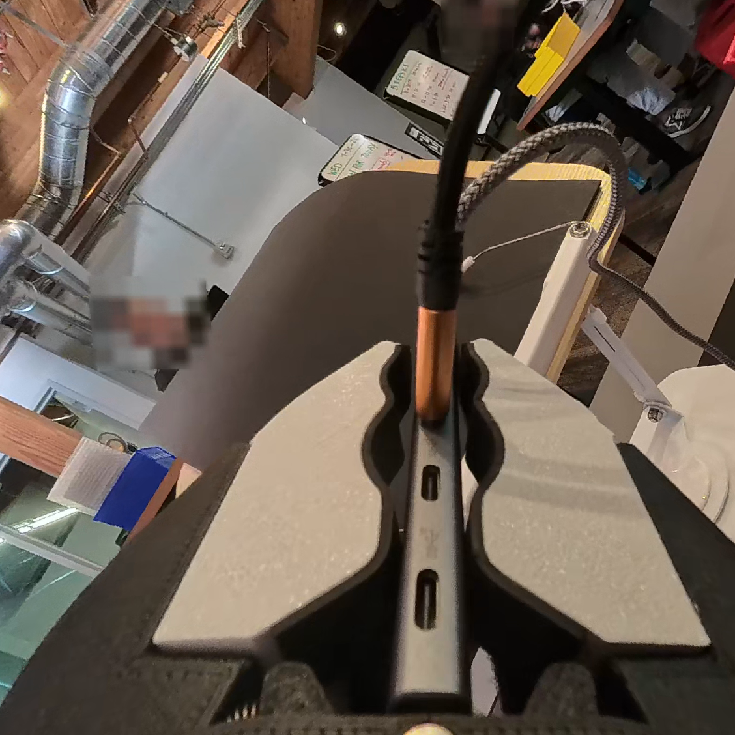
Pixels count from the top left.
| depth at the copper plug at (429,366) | 103 mm |
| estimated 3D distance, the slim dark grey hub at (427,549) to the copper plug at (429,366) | 37 mm |
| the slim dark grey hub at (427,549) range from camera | 78 mm |
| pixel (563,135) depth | 105 mm |
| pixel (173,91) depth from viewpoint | 4594 mm |
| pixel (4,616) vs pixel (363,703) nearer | pixel (363,703) |
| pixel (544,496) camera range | 78 mm |
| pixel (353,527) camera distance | 77 mm |
